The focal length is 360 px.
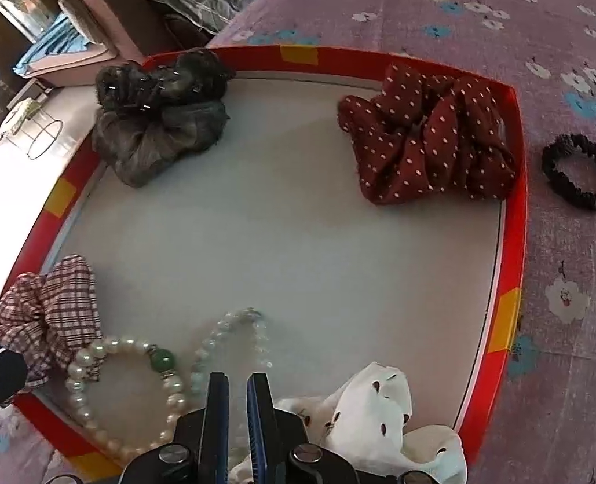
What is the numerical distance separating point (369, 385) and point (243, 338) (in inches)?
2.84

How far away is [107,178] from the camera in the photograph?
222 millimetres

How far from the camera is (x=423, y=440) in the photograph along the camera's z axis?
95mm

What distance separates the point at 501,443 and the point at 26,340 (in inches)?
9.39

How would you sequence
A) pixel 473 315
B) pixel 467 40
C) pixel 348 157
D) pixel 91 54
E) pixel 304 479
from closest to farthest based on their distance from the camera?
pixel 304 479
pixel 473 315
pixel 348 157
pixel 467 40
pixel 91 54

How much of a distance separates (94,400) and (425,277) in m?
0.178

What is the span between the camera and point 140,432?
142mm

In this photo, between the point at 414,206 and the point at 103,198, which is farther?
the point at 103,198

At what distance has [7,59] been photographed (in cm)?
207.1

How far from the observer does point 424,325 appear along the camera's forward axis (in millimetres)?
146

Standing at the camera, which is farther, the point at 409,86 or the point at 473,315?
the point at 409,86

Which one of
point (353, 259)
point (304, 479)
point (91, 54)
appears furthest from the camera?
point (91, 54)

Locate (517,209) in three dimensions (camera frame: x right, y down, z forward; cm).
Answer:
(10.3, -1.8, 14.4)

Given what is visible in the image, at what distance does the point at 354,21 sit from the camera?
269mm

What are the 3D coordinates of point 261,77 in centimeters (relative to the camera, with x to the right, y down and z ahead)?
(-2.1, -11.7, 23.3)

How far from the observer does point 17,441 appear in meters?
0.152

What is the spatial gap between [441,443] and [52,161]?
2.262m

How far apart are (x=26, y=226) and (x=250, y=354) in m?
1.975

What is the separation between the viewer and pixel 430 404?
5.13 inches

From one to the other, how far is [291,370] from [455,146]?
0.412 ft

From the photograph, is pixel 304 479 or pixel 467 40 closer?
pixel 304 479

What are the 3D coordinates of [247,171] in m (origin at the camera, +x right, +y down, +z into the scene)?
(-0.028, -0.041, 0.199)

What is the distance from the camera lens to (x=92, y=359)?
15.1cm
